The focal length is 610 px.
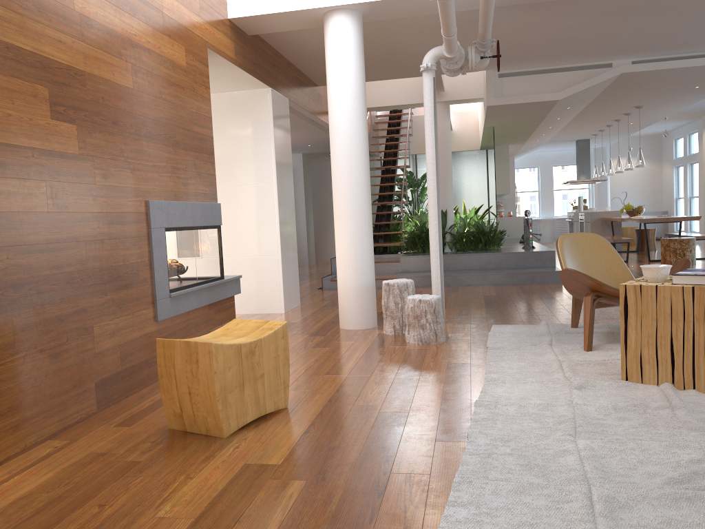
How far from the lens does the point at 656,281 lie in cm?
315

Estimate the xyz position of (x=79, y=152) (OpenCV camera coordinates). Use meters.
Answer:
(-1.36, -0.56, 3.05)

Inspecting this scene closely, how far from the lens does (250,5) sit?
4993mm

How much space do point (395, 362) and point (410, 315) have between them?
2.01 ft

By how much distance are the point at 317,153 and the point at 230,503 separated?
1122 centimetres

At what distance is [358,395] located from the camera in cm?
320

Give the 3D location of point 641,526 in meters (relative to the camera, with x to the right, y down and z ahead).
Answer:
(0.82, 0.75, 1.74)

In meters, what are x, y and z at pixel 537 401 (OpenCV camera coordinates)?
(0.89, 0.66, 2.93)

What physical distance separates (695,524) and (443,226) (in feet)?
24.2

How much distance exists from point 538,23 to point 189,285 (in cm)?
415

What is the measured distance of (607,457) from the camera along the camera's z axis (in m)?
2.24

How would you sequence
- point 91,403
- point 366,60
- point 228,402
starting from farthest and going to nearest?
point 366,60 → point 91,403 → point 228,402

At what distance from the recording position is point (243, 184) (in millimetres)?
6244

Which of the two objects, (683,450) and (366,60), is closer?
(683,450)

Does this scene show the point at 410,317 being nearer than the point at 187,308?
No

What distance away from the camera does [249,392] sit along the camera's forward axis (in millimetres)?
2796

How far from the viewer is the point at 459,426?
266cm

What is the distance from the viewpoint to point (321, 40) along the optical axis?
6076mm

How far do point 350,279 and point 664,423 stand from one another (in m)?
2.93

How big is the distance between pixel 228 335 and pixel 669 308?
2.16 meters

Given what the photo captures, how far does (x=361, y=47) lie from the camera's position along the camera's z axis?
5.02 metres

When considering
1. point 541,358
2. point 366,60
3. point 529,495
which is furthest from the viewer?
point 366,60

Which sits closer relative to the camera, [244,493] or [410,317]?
[244,493]
